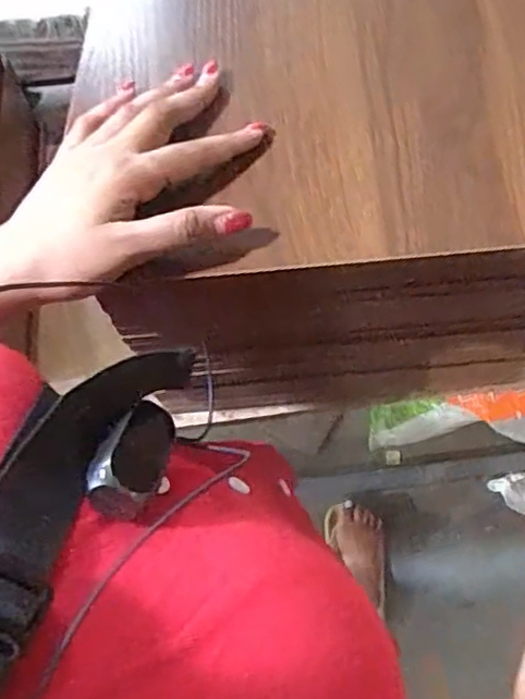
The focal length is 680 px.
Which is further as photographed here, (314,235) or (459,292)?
(459,292)

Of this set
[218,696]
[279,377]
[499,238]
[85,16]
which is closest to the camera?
[218,696]

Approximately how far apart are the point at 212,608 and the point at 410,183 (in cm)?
27.8

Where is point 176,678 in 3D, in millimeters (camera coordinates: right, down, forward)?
(-26, 104, 214)

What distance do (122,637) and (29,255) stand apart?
9.08 inches

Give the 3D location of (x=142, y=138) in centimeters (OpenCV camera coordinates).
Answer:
(-6.9, -12.3, 42.5)

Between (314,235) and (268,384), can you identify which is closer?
(314,235)

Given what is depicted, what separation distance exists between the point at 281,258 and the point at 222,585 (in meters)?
0.201

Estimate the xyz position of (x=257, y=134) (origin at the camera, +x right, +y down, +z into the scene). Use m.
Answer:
(-0.001, -0.129, 0.427)

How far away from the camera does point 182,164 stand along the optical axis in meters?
0.404

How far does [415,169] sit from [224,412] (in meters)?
0.315

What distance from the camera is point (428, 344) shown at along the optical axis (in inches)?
21.73

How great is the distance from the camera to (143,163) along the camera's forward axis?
392mm

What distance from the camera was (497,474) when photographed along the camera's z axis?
1406 millimetres

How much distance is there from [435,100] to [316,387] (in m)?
0.272

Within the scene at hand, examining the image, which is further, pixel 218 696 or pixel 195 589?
pixel 195 589

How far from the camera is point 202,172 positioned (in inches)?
16.43

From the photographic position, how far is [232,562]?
257 millimetres

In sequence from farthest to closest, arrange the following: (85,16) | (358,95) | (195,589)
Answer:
(85,16), (358,95), (195,589)

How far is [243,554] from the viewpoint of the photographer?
0.261m

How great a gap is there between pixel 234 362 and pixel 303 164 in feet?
0.613

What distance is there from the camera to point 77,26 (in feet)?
2.545

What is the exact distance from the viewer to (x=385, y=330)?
1.717ft
